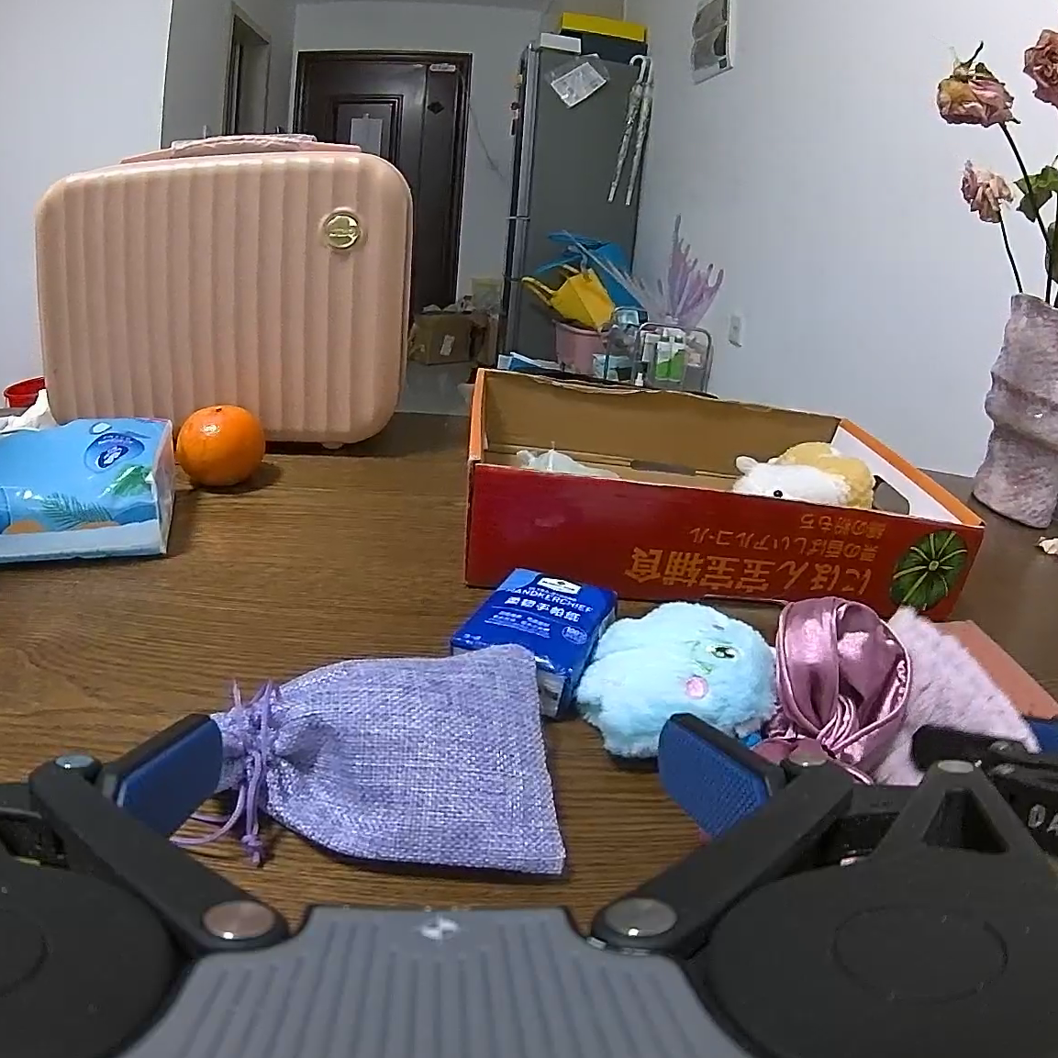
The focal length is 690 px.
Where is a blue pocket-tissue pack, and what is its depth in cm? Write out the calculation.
Position in the image: (535, 610)
Opposite edges: (479, 608), (589, 658)
Span in pixels = √((589 - 479)² + (658 - 608)²) = 121 px
Physical span ≈ 5.4 cm
Distance = focal length · physical span / span in pixels = 690 · 5.4 / 121 = 30.8 cm
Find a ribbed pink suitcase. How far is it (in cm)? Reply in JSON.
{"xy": [244, 271], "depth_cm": 46.1}
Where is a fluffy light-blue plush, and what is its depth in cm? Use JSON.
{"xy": [683, 656], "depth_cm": 25.7}
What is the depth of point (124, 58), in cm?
194.0
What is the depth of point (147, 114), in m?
2.07
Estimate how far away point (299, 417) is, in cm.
51.6
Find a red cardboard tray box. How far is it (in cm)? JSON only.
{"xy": [667, 531], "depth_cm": 34.2}
